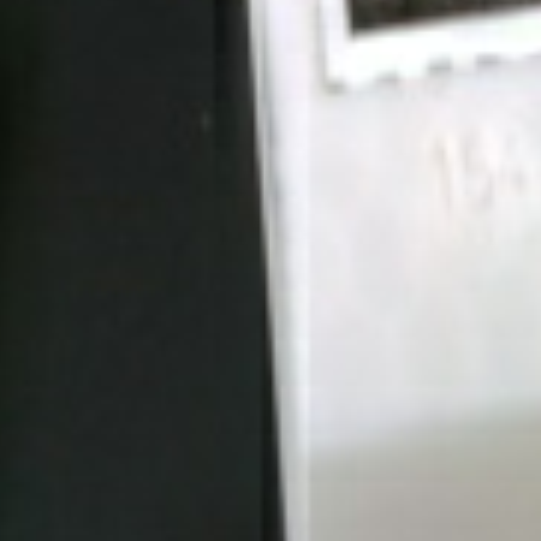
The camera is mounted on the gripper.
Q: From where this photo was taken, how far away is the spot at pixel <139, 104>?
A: 0.118 m
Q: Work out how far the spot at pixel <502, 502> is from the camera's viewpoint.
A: 0.079 m
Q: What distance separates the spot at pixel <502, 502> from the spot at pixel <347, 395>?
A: 0.016 m
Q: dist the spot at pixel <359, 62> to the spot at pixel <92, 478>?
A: 0.045 m
